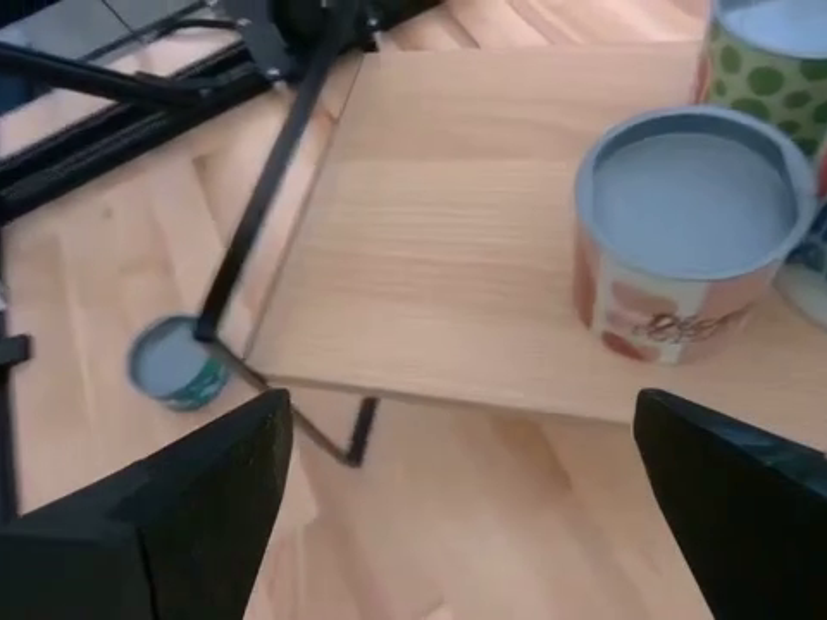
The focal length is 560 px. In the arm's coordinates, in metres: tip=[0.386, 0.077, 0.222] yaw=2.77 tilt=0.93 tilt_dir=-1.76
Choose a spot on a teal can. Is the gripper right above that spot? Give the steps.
Teal can: pixel (176, 372)
Spot straight below the gripper: (537, 563)
Error right in the image ≈ -0.230 m
Error up in the image ≈ 0.121 m
Image right, in the arm's axes = (cos(yaw), sin(yaw)) = (cos(2.77), sin(2.77)) = (-0.932, 0.363)
Image up, in the arm's axes = (-sin(yaw), cos(yaw)) = (-0.363, -0.932)
Move = error right * image right + error up * image up = -0.230 * (-0.932, 0.363) + 0.121 * (-0.363, -0.932) = (0.170, -0.196) m
Goal = tip + move = (0.386, 0.077) + (0.170, -0.196) = (0.556, -0.119) m
Length of the move = sqrt(0.170^2 + (-0.196)^2) = 0.259 m
Lined up (within 0.02 m)? 0.259 >= 0.02, so no
